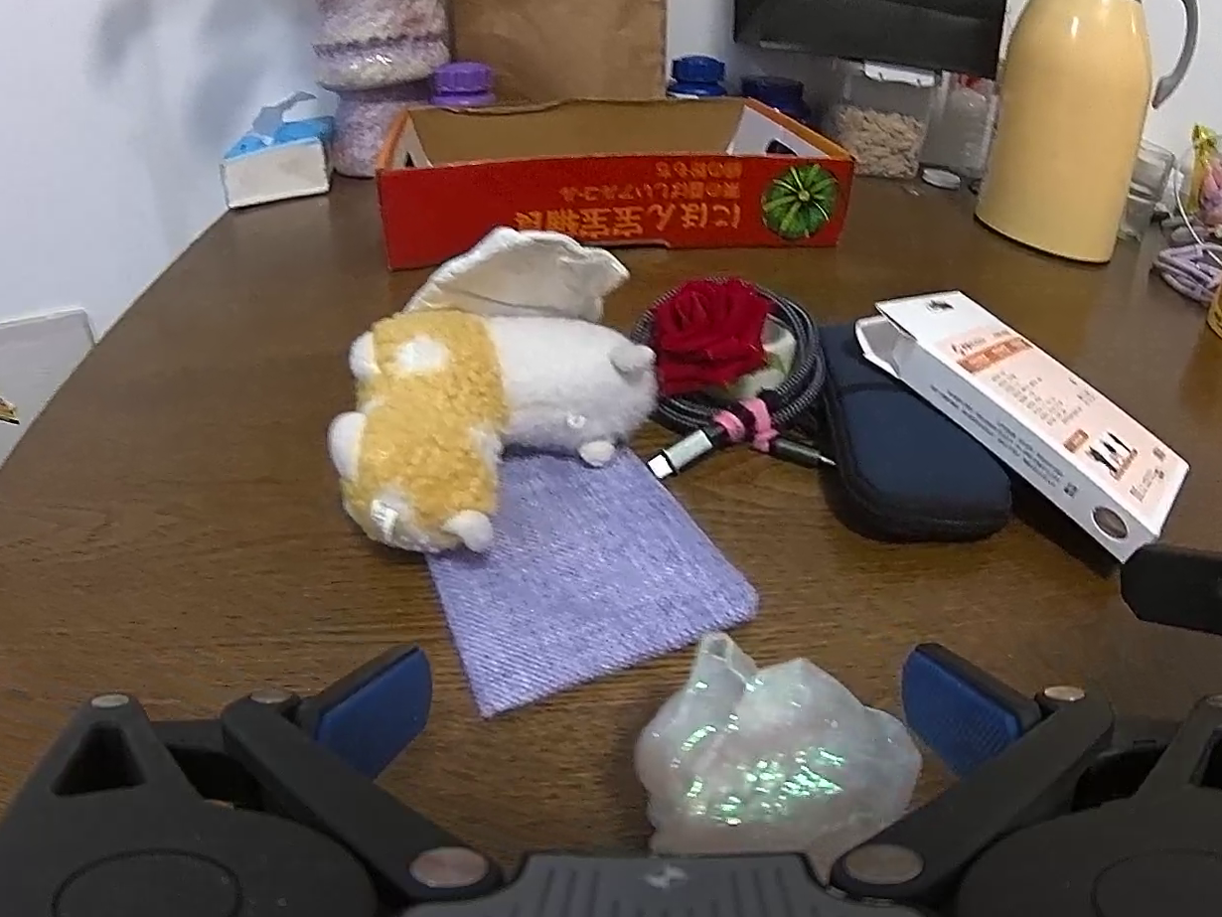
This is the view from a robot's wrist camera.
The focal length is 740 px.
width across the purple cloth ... 9 centimetres
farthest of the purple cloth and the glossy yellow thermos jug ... the glossy yellow thermos jug
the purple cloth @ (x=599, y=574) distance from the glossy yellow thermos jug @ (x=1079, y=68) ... 55 centimetres
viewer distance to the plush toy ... 25 centimetres
